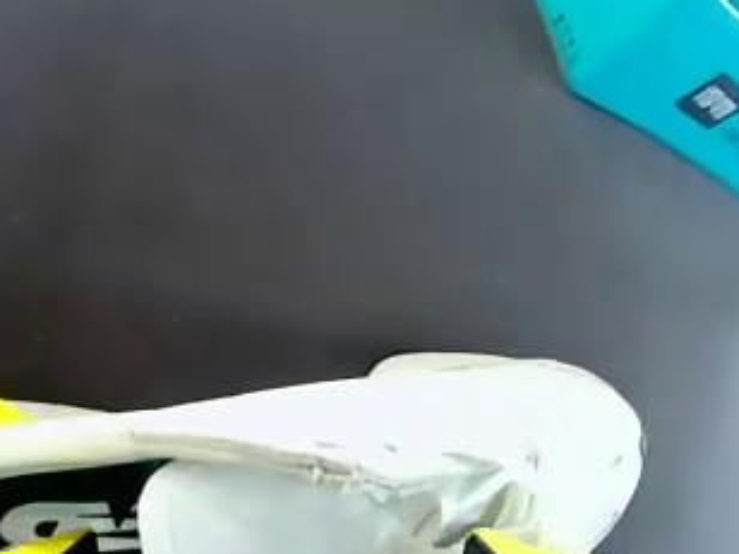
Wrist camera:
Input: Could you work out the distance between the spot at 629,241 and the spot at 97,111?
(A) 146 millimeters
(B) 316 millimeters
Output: B
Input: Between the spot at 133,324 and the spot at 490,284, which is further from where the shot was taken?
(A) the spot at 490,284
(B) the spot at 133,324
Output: A
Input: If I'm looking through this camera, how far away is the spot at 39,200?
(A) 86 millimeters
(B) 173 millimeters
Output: B
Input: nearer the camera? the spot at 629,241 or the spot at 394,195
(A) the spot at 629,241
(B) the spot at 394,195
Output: B
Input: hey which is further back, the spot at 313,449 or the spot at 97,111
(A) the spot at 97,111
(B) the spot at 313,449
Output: A
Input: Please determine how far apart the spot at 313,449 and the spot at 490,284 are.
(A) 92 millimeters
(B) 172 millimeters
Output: B
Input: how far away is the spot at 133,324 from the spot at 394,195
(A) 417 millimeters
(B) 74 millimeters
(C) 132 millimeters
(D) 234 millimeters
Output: C
